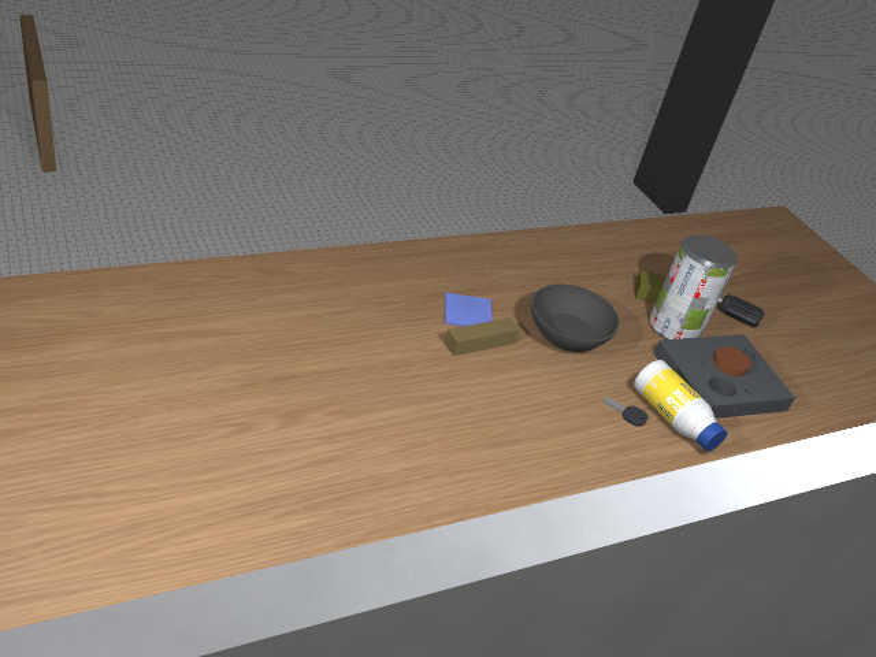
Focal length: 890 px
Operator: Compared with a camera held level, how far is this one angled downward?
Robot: about 39 deg
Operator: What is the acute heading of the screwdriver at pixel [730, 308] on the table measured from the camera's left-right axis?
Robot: about 32 deg
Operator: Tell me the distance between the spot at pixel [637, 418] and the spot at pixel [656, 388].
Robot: about 39 mm
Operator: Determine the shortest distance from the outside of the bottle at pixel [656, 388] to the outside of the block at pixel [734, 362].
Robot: about 6 mm
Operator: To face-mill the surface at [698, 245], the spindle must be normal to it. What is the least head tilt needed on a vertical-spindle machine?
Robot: about 0 deg
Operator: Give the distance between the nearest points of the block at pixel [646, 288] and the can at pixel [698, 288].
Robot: about 12 mm
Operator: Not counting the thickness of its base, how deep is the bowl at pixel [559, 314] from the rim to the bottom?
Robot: about 30 mm
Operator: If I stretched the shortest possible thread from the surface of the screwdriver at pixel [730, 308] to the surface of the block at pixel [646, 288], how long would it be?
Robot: about 18 mm
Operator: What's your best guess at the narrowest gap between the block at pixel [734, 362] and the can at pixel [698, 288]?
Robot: about 10 mm
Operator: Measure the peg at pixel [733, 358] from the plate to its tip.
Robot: about 10 mm
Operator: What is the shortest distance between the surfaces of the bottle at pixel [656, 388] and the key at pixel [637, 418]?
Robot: about 11 mm
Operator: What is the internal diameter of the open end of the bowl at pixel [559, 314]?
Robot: about 100 mm
